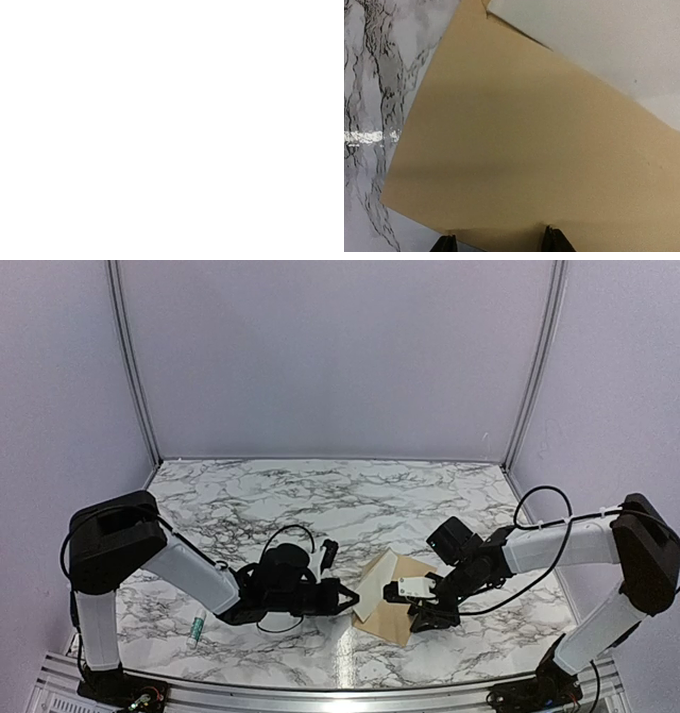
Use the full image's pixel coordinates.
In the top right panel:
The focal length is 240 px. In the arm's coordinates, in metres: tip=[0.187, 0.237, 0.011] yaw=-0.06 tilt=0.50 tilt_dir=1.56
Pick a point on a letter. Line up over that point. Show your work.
Letter: at (627, 34)
Going straight down, the gripper lands at: (497, 244)
Error right in the image ≈ 0.063 m
Error up in the image ≈ 0.093 m
Image right, in the arm's axes = (cos(yaw), sin(yaw)) = (cos(-0.06), sin(-0.06)) = (0.998, -0.060)
Image up, in the arm's axes = (-sin(yaw), cos(yaw)) = (0.060, 0.998)
Move = error right × image right + error up × image up = 0.063 × (0.998, -0.060) + 0.093 × (0.060, 0.998) = (0.068, 0.089) m
Target = tip + move = (0.187, 0.237) + (0.068, 0.089) = (0.255, 0.326) m
Distance to move = √(0.068² + 0.089²) = 0.112 m
Lined up already (within 0.02 m)? 0.112 ≥ 0.02, so no
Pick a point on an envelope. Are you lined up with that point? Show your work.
Envelope: at (542, 154)
Going straight down, the gripper lands at: (497, 244)
Error right in the image ≈ 0.019 m
Error up in the image ≈ 0.040 m
Image right, in the arm's axes = (cos(yaw), sin(yaw)) = (cos(-0.06), sin(-0.06)) = (0.998, -0.060)
Image up, in the arm's axes = (-sin(yaw), cos(yaw)) = (0.060, 0.998)
Move = error right × image right + error up × image up = 0.019 × (0.998, -0.060) + 0.040 × (0.060, 0.998) = (0.021, 0.039) m
Target = tip + move = (0.187, 0.237) + (0.021, 0.039) = (0.208, 0.276) m
Distance to move = √(0.021² + 0.039²) = 0.044 m
Lined up (within 0.02 m)? 0.044 ≥ 0.02, so no
